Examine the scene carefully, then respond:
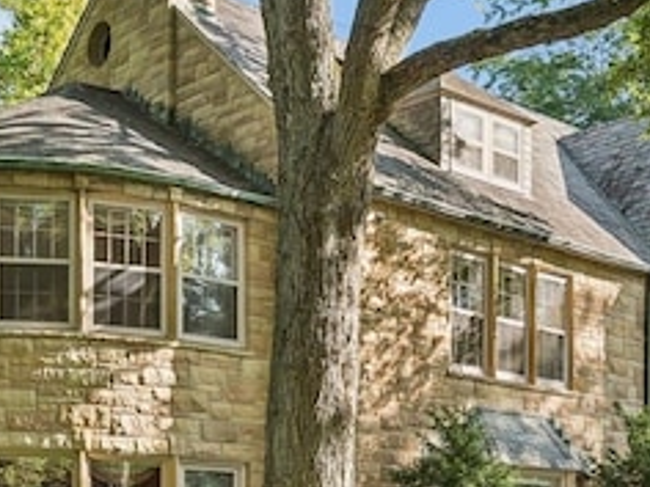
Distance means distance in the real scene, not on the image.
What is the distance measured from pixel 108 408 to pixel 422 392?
4.70 metres

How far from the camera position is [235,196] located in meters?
16.5

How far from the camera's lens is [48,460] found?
14999mm

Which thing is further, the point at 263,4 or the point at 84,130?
the point at 84,130

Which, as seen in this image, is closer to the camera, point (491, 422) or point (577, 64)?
point (491, 422)

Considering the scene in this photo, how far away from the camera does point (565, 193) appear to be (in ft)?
76.3

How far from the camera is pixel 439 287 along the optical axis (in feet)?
59.9

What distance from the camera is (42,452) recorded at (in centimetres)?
1492

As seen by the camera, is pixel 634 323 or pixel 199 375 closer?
pixel 199 375

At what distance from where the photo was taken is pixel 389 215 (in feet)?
58.0

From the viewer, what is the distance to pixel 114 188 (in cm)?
1575

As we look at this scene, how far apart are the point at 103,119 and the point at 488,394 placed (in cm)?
675

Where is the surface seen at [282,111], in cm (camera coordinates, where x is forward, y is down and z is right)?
(1233, -124, -40)

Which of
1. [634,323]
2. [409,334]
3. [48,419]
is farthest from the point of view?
[634,323]

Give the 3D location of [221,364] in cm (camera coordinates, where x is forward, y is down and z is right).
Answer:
(1609, 153, -130)

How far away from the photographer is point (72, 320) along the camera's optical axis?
15310 millimetres

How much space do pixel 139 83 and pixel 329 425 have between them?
9.96 metres

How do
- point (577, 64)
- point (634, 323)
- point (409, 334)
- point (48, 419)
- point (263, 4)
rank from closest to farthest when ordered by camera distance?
point (263, 4), point (48, 419), point (409, 334), point (634, 323), point (577, 64)

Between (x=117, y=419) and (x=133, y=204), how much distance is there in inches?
104

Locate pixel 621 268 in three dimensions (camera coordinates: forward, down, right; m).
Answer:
(21.45, 0.42, 5.02)

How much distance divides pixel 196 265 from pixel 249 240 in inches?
33.7

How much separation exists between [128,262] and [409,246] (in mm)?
4146

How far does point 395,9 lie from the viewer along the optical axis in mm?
12055
